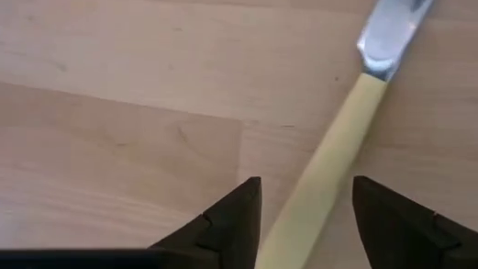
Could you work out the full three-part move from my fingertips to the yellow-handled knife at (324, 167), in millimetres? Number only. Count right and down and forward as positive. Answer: (+7, -5, +7)
